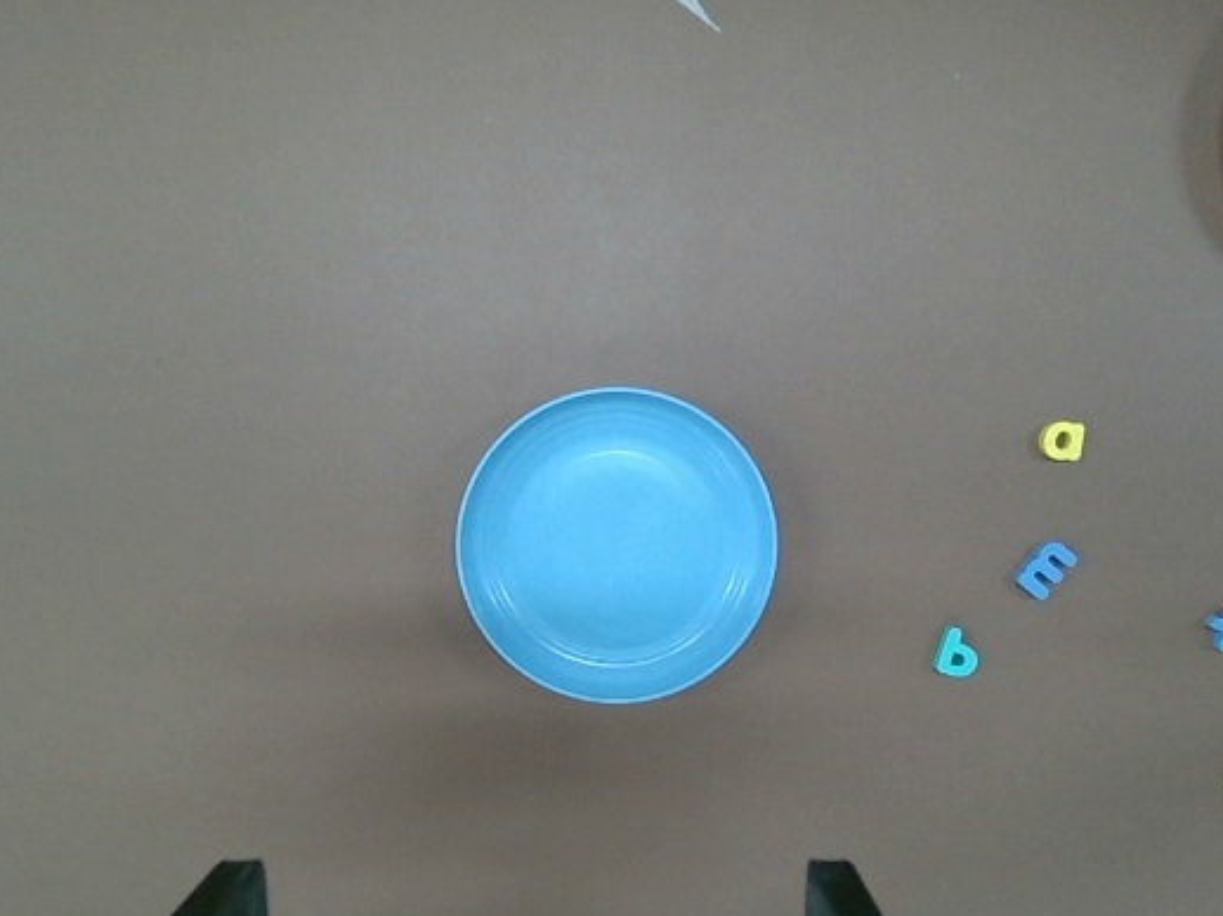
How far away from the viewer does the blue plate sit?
58.2 cm

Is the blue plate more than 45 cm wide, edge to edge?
no

